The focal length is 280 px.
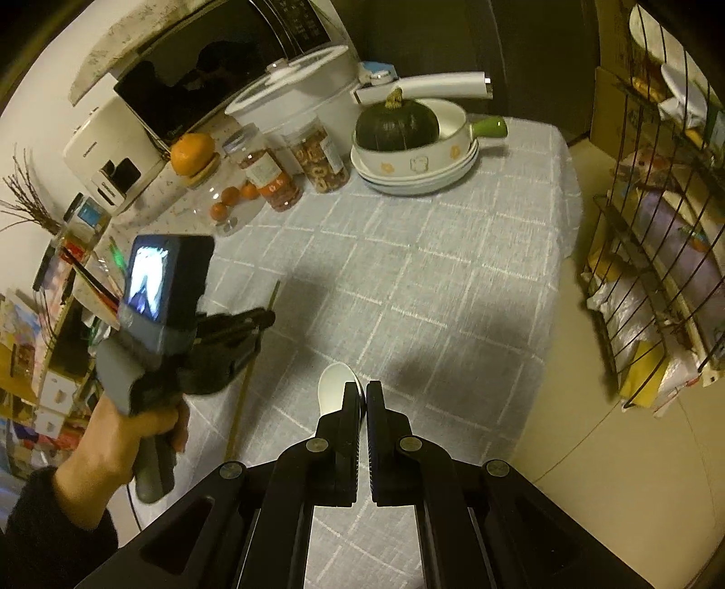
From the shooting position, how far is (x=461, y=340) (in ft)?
0.760

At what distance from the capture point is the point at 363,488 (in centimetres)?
20.5

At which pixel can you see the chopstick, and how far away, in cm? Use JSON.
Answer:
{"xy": [238, 408], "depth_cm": 28.4}

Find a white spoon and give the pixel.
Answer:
(335, 385)

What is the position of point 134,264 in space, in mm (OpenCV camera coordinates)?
(-148, -35, 133)

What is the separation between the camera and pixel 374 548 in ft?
0.582

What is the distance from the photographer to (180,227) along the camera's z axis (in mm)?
600

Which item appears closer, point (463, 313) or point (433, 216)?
point (463, 313)

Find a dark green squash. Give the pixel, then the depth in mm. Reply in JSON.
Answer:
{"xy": [397, 124], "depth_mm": 248}

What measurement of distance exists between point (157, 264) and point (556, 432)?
545 millimetres

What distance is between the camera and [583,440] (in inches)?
13.06

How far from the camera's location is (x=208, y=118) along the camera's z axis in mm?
431

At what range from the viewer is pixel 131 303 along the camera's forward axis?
0.127m

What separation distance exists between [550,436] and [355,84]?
65.1cm

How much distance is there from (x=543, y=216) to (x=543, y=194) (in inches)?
1.48

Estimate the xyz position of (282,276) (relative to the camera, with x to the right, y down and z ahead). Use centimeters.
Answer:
(-10.3, -5.4, 34.1)

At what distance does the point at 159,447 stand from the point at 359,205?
343mm

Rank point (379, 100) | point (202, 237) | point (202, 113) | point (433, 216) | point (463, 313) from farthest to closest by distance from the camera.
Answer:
point (202, 113), point (379, 100), point (433, 216), point (463, 313), point (202, 237)

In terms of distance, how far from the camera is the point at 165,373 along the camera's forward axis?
0.125 m

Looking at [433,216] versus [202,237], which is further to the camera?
[433,216]

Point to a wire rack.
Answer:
(656, 272)
